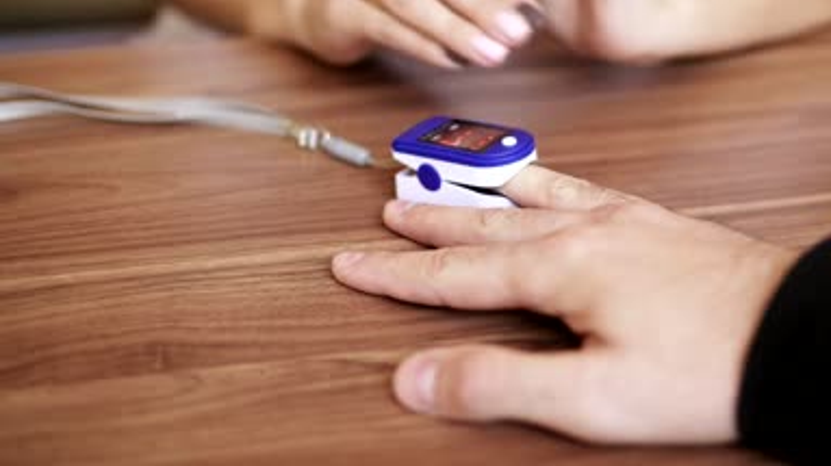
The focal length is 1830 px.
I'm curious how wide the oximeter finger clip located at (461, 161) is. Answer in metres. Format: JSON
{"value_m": 0.035}
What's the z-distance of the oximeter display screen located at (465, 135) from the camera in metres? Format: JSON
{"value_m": 0.755}
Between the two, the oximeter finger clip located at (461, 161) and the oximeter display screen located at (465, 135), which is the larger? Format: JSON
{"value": "oximeter finger clip"}
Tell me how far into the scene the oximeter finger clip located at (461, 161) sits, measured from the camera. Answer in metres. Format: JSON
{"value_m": 0.738}
